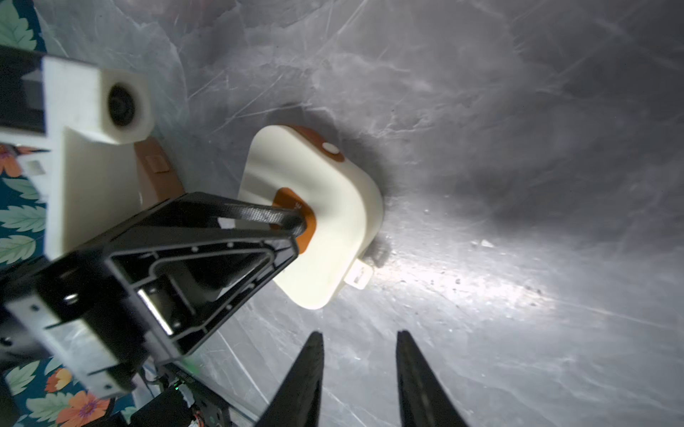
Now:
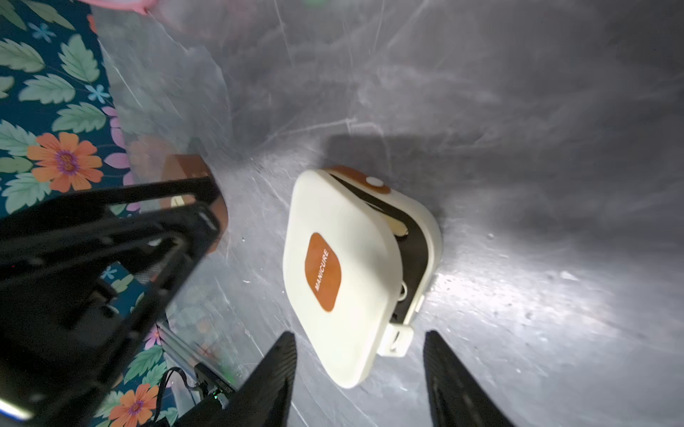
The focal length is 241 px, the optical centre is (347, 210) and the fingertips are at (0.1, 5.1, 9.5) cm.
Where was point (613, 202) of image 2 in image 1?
[519, 179]
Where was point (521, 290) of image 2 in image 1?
[451, 259]
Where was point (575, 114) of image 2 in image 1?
[490, 103]
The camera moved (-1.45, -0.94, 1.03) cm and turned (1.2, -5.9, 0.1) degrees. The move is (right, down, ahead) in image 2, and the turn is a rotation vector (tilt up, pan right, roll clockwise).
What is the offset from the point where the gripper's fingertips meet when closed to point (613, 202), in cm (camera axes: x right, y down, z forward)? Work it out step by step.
In image 1: (519, 179)
Lens distortion: small
With the camera's turn undone = (519, 179) rotated by (-1.2, 5.9, -0.1) degrees = (559, 181)
Shift in x = 559 − 613 = -54 px
Pixels from centre = 559 − 347 = 212 px
Depth = (focal length × move right − pixels from centre × move ahead) ÷ shift = (241 × (-1.45) − 212 × 1.03) ÷ (-54) = (-349.45 − 218.36) ÷ (-54) = -567.81 ÷ (-54) = 10.5 cm
Right of the camera = (x − centre x) × depth ÷ focal length = (613 − 347) × 10.5 ÷ 241 = 11.6 cm
Down from the camera = (y − centre y) × depth ÷ focal length = (202 − 210) × 10.5 ÷ 241 = -0.3 cm
From the fingertips = (right, down, depth) − fingertips = (11.6, -0.3, 10.5) − (0.1, 5.1, 9.5) = (11.5, -5.4, 1.0) cm
Between the fingers? no
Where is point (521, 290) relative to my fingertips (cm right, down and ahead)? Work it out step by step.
In image 1: (451, 259)
Lens distortion: small
With the camera's turn undone = (451, 259) rotated by (-1.2, 5.9, -0.1) degrees = (483, 267)
Shift in x = 483 − 521 = -38 px
Pixels from centre = 483 − 347 = 136 px
Depth = (focal length × move right − pixels from centre × move ahead) ÷ shift = (241 × (-1.45) − 136 × 1.03) ÷ (-38) = (-349.45 − 140.08) ÷ (-38) = -489.53 ÷ (-38) = 12.9 cm
Right of the camera ≈ 9.3 cm
Down from the camera ≈ 4.0 cm
From the fingertips = (right, down, depth) − fingertips = (9.3, 4.0, 12.9) − (0.1, 5.1, 9.5) = (9.2, -1.1, 3.4) cm
Between the fingers? no
